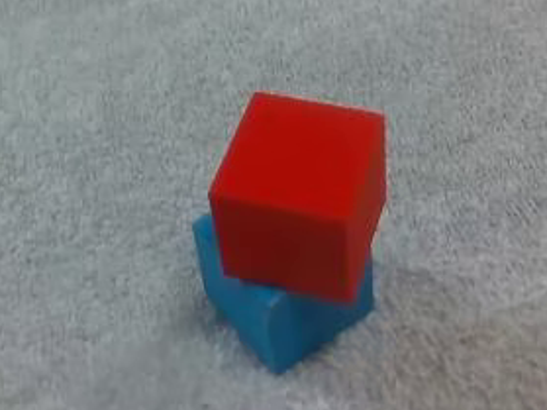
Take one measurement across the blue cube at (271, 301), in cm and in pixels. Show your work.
Physical span ≈ 3.5 cm
Endpoints: (203, 282), (352, 325)
Span in pixels = √((352 − 203)² + (325 − 282)²) = 155 px
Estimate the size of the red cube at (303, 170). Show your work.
Physical span ≈ 3.8 cm
Endpoints: (275, 285), (320, 103)
Span in pixels = √((320 − 275)² + (285 − 103)²) = 187 px
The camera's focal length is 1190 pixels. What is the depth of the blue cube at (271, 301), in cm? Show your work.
Distance = focal length × physical span ÷ span in pixels = 1190 × 3.5 ÷ 155 = 26.9 cm
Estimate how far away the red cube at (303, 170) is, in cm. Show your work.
Distance = focal length × physical span ÷ span in pixels = 1190 × 3.8 ÷ 187 = 24.2 cm
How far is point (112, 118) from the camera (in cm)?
33.5
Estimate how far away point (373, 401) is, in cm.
26.0
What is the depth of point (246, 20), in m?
0.361
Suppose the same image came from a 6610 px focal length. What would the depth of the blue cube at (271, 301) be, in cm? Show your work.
Distance = focal length × physical span ÷ span in pixels = 6610 × 3.5 ÷ 155 = 149.3 cm
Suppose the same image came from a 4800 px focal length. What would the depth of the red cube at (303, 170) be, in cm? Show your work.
Distance = focal length × physical span ÷ span in pixels = 4800 × 3.8 ÷ 187 = 97.5 cm
